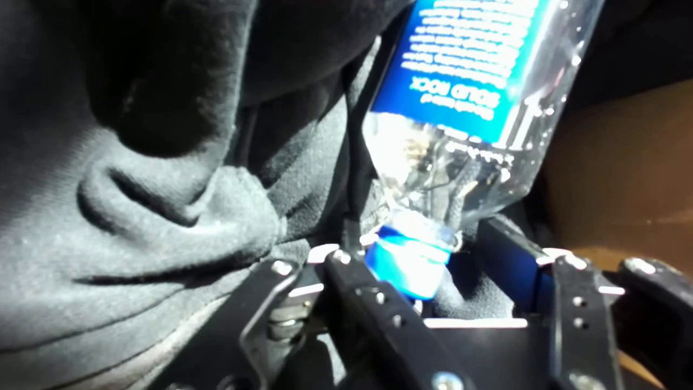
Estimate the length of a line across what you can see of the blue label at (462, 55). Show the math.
Actual size ≈ 4.2 cm
Edges: (401, 38), (525, 74)
Size in the image = sqrt((525 - 401)^2 + (74 - 38)^2) = 129 px
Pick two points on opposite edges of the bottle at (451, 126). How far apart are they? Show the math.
Actual size ≈ 5.9 cm
Edges: (375, 96), (540, 161)
Size in the image = sqrt((540 - 375)^2 + (161 - 96)^2) = 177 px
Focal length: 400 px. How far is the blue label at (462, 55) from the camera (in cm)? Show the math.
Depth = focal length * actual size / size in the image = 400 * 4.2 / 129 = 13.0 cm
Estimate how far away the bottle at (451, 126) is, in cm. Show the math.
Depth = focal length * actual size / size in the image = 400 * 5.9 / 177 = 13.3 cm
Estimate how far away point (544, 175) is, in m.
0.23
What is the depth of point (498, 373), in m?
0.08
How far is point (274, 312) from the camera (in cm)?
10.7
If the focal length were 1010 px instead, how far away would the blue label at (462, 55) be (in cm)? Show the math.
Depth = focal length * actual size / size in the image = 1010 * 4.2 / 129 = 32.9 cm
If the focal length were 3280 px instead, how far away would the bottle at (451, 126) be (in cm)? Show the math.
Depth = focal length * actual size / size in the image = 3280 * 5.9 / 177 = 109.3 cm
